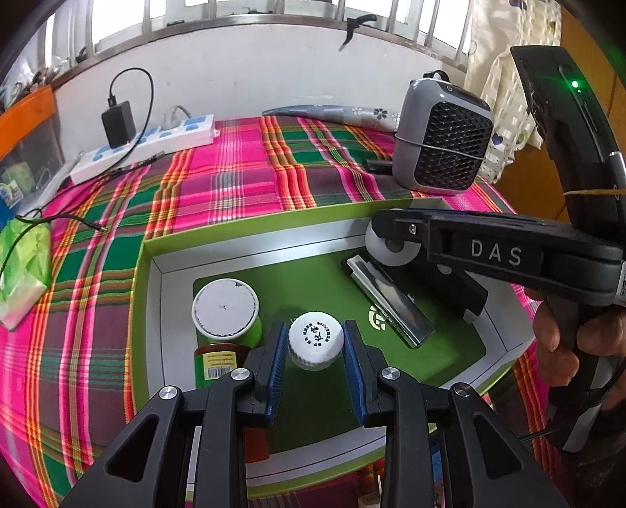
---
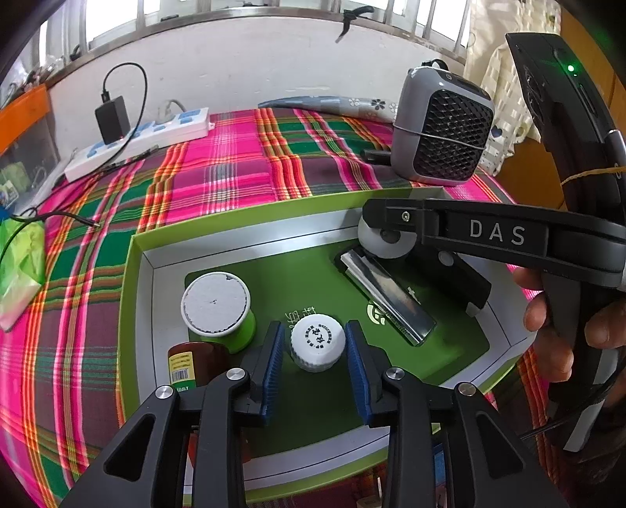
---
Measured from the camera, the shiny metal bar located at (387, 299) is 13.8 centimetres away.
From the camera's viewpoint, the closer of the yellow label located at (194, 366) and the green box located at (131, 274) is the yellow label.
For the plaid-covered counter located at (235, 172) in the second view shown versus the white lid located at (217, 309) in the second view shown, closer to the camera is the white lid.
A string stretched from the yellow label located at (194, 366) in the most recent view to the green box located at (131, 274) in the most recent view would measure 6.9 centimetres.
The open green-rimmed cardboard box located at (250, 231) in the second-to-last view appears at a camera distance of 15.1 centimetres.
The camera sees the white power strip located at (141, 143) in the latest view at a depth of 23.6 centimetres.
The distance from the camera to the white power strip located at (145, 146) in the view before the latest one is 24.5 centimetres.
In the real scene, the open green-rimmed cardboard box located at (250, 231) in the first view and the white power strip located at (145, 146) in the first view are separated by 25.6 centimetres, point to point.
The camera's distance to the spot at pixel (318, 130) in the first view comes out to 33.6 centimetres.
